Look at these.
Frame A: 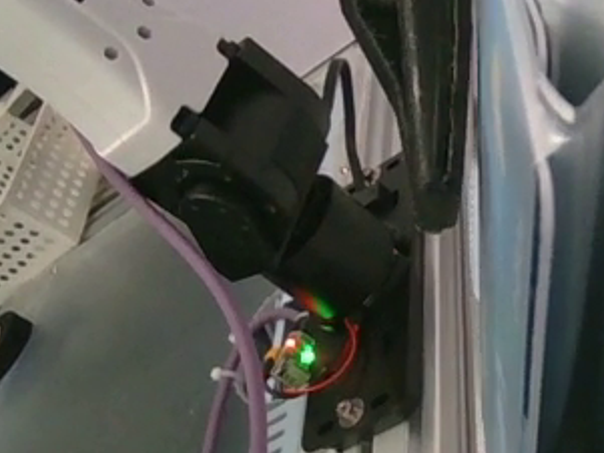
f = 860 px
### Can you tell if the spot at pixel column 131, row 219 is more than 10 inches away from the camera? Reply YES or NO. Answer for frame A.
YES

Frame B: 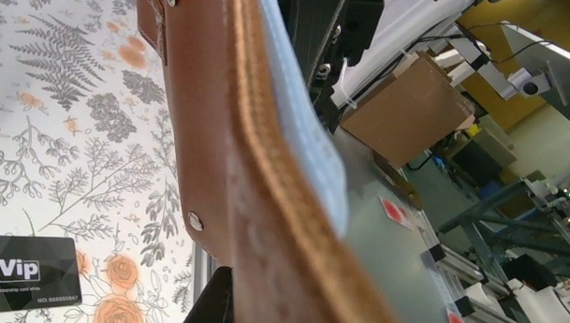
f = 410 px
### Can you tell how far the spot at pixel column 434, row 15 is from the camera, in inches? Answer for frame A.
4.7

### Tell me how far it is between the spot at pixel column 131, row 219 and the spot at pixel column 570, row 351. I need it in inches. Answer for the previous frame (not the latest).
31.4

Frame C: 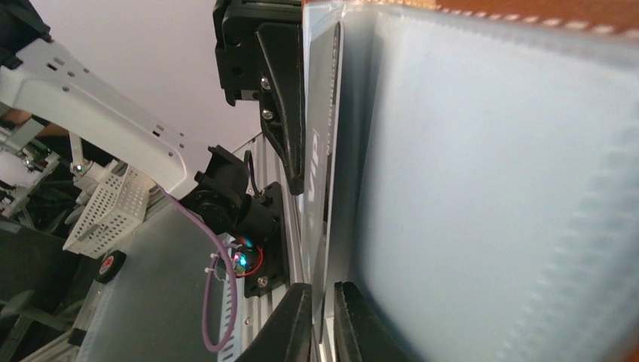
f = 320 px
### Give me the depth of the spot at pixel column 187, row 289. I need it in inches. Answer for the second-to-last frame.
14.0

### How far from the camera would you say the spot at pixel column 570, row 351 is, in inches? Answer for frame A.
3.0

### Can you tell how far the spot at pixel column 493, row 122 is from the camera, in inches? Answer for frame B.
216.6

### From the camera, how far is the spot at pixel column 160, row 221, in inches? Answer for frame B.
15.0

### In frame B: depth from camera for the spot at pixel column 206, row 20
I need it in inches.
3.2

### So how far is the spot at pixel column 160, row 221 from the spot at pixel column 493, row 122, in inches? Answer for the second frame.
231.2

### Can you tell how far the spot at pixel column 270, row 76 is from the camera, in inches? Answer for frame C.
5.8

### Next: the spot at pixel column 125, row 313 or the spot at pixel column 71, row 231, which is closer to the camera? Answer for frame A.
spot at pixel column 125, row 313

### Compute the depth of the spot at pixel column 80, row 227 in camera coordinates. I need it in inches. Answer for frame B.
12.4

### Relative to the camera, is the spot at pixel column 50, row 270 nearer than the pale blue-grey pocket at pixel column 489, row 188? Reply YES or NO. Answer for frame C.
NO

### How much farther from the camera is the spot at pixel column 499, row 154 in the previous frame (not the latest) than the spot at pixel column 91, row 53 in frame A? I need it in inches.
194.7

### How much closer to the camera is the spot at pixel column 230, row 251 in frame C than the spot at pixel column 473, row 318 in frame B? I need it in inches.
9.7

